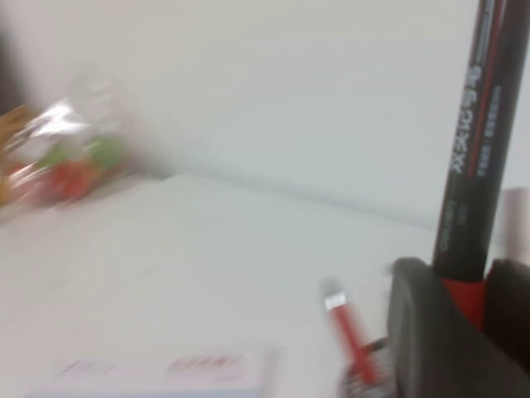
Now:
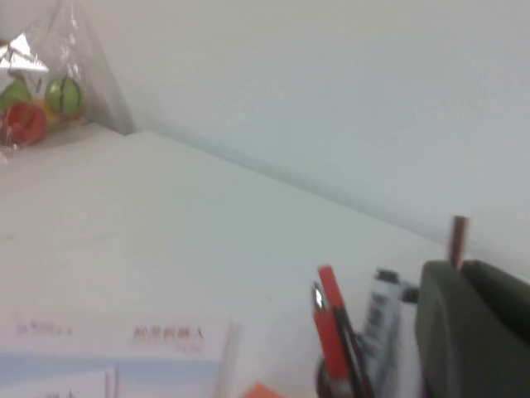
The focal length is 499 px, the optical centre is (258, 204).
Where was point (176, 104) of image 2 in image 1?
[207, 141]
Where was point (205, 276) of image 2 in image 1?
[243, 303]
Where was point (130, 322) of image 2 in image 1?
[168, 355]
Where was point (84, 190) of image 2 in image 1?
[126, 235]
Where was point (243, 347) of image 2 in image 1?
[283, 370]
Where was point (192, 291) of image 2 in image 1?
[230, 319]
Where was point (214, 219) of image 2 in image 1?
[252, 246]
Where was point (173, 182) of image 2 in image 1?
[211, 217]
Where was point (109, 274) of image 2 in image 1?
[148, 311]
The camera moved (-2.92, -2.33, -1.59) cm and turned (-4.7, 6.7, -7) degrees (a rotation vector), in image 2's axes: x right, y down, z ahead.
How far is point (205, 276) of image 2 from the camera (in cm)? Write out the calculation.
In image 1: (243, 303)
Lens distortion: small
Corrected for the turn = (243, 303) rotated by (4.7, -6.7, 7) degrees = (175, 256)
Parallax in x = 175 - 205 = -30 px
Pixels from centre = 175 - 258 = -83 px
Depth = (focal length × move right - pixels from centre × move ahead) / parallax = (499 × (-2.92) - (-83) × (-1.59)) / (-30) = (-1457.08 - 131.97) / (-30) = -1589.05 / (-30) = 53.0 cm
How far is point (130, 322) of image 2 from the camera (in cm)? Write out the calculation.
In image 1: (168, 355)
Lens distortion: small
Corrected for the turn = (168, 355) rotated by (4.7, -6.7, 7) degrees = (93, 300)
Parallax in x = 93 - 130 = -37 px
Pixels from centre = 93 - 258 = -165 px
Depth = (focal length × move right - pixels from centre × move ahead) / parallax = (499 × (-2.92) - (-165) × (-1.59)) / (-37) = (-1457.08 - 262.35) / (-37) = -1719.43 / (-37) = 46.5 cm
